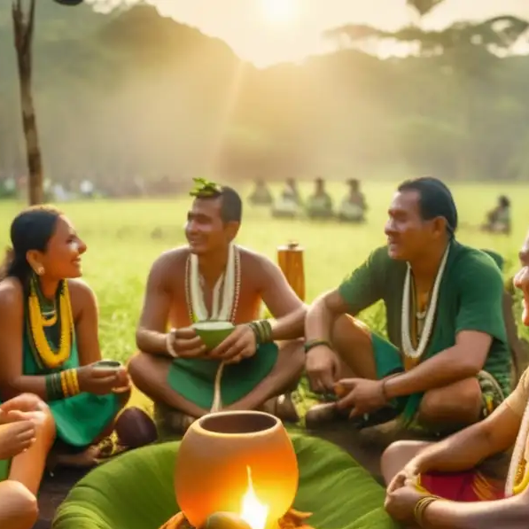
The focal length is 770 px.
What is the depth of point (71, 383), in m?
4.004
